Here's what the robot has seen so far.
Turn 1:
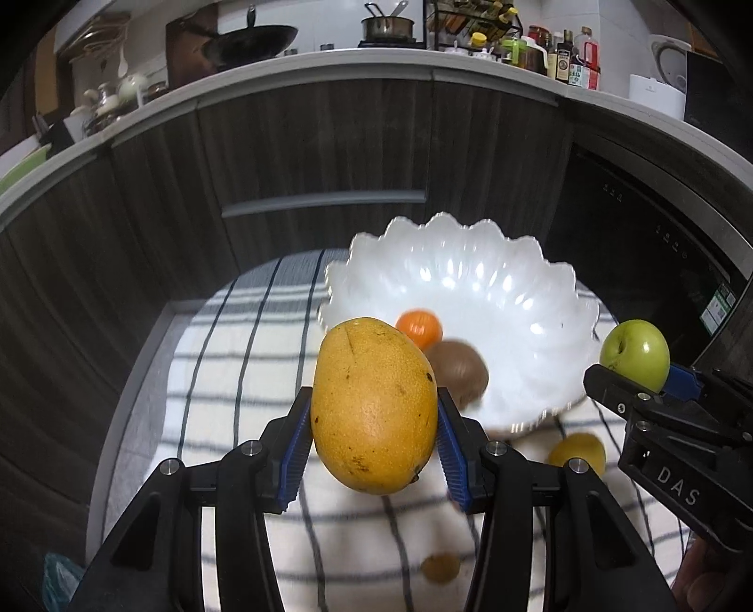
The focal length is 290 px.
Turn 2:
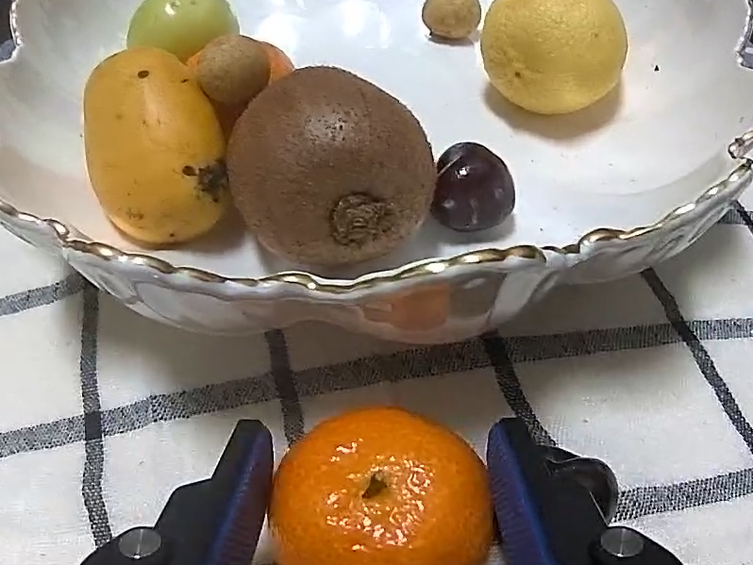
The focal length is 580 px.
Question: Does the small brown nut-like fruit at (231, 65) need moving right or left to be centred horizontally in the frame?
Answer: right

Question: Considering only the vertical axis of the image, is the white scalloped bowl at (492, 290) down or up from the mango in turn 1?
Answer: up

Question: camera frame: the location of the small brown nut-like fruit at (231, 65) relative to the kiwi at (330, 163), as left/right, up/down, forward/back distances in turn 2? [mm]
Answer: left by 31mm; up by 34mm; forward by 18mm

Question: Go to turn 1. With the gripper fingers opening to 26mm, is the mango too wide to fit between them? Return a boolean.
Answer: true

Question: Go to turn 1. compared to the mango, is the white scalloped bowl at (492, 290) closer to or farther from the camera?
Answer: farther

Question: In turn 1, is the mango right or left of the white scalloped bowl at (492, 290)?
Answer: left

